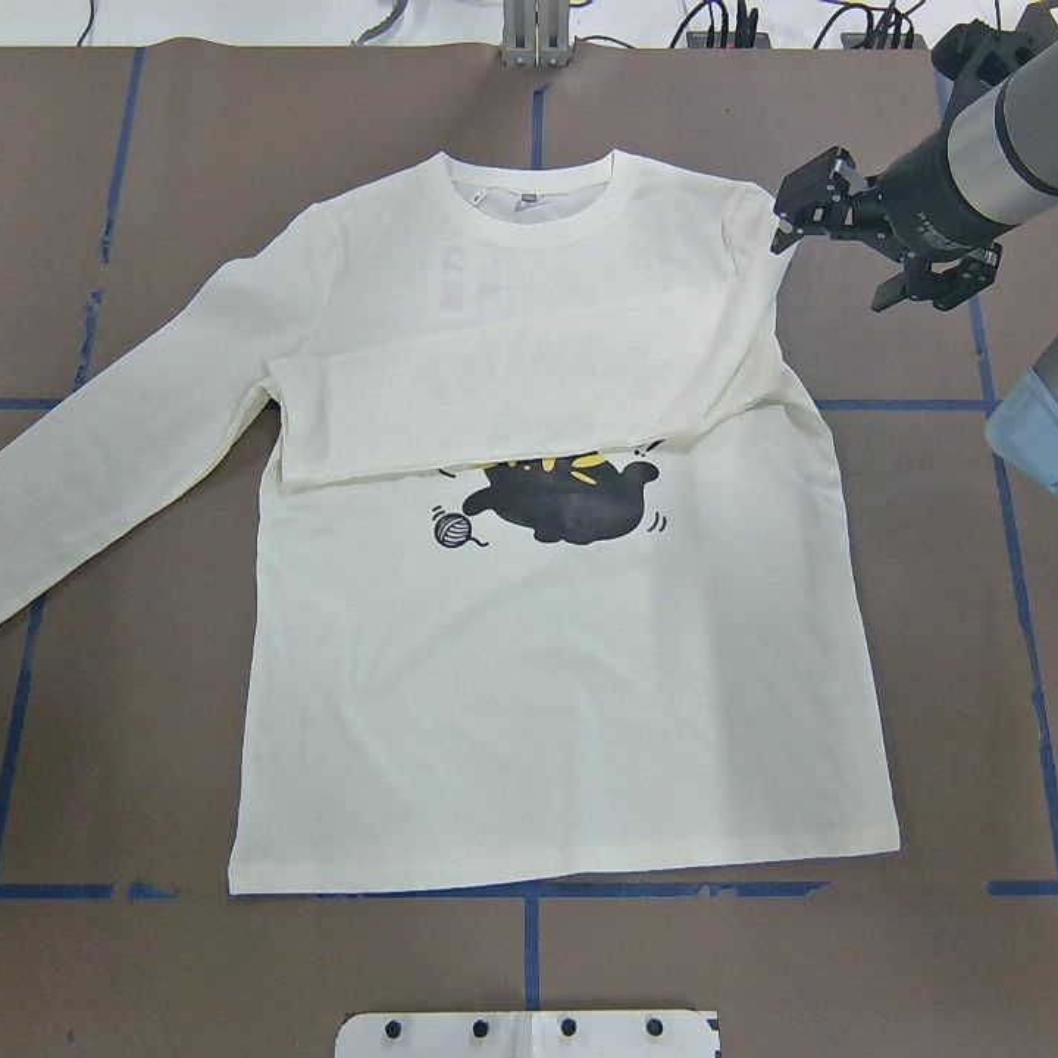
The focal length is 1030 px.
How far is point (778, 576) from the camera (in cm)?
84.1
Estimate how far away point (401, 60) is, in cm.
103.3
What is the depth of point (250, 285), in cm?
91.8
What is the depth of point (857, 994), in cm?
73.6
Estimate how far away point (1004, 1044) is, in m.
0.73
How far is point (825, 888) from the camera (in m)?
0.76
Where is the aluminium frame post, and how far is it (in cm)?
(535, 33), 99.2 cm
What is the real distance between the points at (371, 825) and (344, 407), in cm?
35.3
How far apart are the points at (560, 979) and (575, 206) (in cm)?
66.8
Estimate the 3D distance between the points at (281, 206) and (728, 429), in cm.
47.3
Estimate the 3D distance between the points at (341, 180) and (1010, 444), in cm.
68.2
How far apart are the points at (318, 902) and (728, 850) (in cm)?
30.6
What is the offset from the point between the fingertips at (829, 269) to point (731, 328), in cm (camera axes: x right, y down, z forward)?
-5.1, 1.7, 13.6
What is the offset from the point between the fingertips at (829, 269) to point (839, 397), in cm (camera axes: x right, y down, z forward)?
4.5, 7.8, 13.7
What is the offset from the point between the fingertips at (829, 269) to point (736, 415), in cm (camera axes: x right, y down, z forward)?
-4.7, 9.4, 12.9
